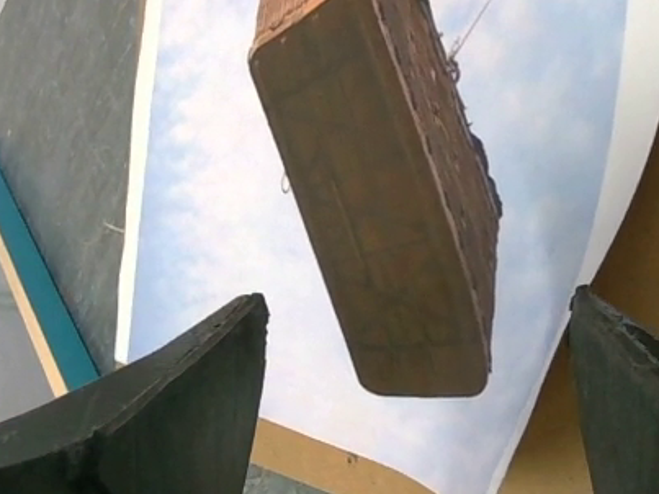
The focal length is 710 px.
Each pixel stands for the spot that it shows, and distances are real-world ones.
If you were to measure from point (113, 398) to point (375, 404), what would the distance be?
0.486 feet

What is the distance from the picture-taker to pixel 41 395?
0.488 m

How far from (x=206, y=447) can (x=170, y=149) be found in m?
0.259

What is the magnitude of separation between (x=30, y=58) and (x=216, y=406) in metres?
0.524

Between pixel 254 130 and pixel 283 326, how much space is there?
0.084 metres

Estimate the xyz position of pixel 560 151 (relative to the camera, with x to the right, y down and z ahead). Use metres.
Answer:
(0.062, -0.026, 0.182)

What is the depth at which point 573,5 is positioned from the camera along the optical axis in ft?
0.586

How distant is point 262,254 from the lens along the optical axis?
289 mm

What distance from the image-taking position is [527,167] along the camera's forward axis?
0.620 ft

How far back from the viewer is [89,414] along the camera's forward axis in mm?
89

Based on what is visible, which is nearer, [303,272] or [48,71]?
[303,272]

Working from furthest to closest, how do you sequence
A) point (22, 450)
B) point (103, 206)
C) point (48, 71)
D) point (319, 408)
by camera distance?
point (48, 71) → point (103, 206) → point (319, 408) → point (22, 450)

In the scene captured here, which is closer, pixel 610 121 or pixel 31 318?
pixel 610 121

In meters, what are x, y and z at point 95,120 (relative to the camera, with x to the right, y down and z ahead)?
(-0.140, -0.078, 0.451)

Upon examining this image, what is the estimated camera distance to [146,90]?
1.233 ft

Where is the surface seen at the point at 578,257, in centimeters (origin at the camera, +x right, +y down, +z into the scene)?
(6.4, 0.3, 17.6)

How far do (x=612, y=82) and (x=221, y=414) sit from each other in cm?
12.4

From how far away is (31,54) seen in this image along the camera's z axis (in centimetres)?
56.2

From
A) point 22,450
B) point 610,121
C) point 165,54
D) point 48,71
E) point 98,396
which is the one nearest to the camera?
point 22,450

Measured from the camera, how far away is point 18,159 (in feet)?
1.858

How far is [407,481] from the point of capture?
8.58 inches

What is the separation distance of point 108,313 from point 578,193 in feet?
1.007

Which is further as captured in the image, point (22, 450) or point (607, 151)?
point (607, 151)
